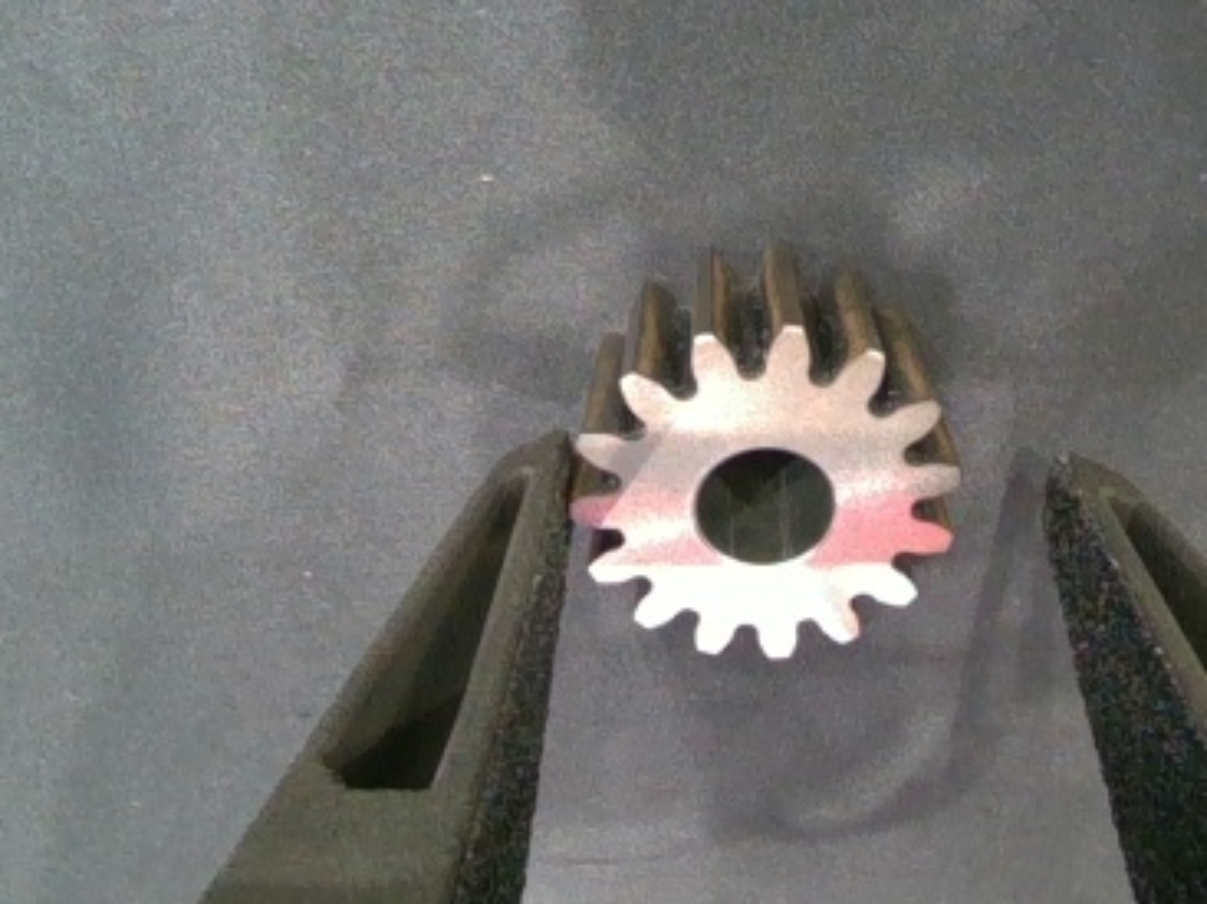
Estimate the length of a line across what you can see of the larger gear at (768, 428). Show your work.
Actual span ≈ 4.5 cm
Opposite edges: (758, 638), (778, 251)
Span in pixels = √((778 - 758)² + (638 - 251)²) = 388 px
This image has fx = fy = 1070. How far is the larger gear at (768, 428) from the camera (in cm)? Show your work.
Depth = focal length × actual span / span in pixels = 1070 × 4.5 / 388 = 12.4 cm
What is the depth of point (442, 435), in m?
0.138
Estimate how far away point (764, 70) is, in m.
0.116
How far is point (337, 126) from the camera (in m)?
0.117
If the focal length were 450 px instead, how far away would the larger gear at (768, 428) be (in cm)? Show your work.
Depth = focal length × actual span / span in pixels = 450 × 4.5 / 388 = 5.2 cm
